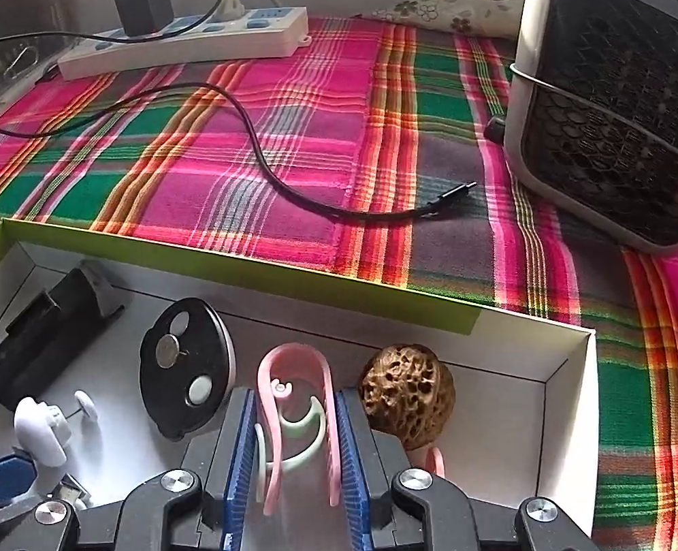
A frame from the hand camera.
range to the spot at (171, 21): 0.340 m
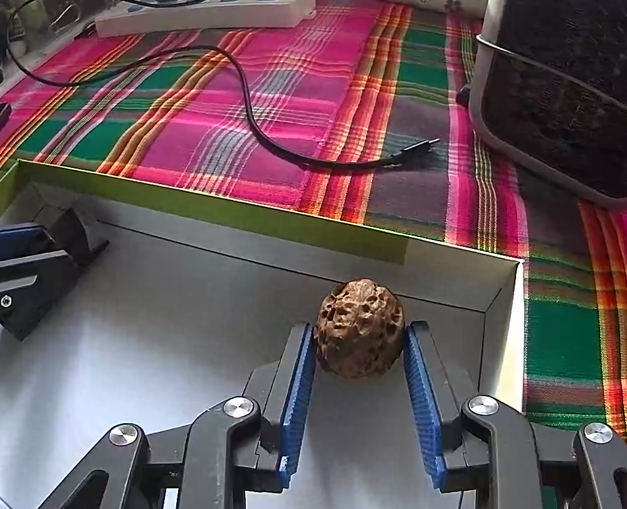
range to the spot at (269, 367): 0.098 m
